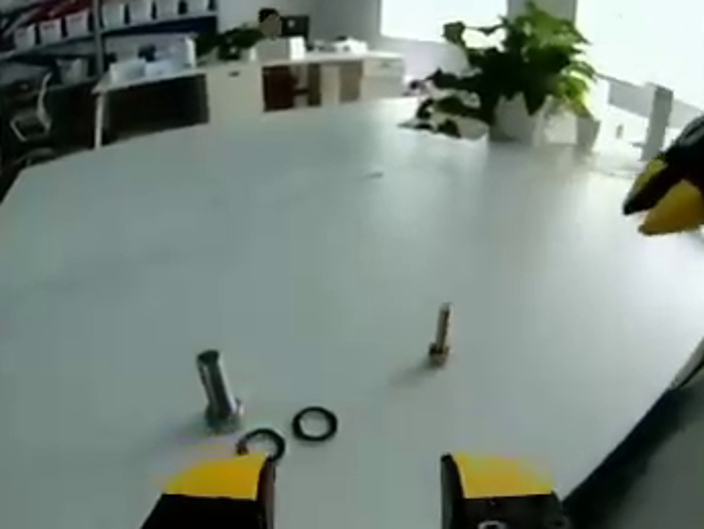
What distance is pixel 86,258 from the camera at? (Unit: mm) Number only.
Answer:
514
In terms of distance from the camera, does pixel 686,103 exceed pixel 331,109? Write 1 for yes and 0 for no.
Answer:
1
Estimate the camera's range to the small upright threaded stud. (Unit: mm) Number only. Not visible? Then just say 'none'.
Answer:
353
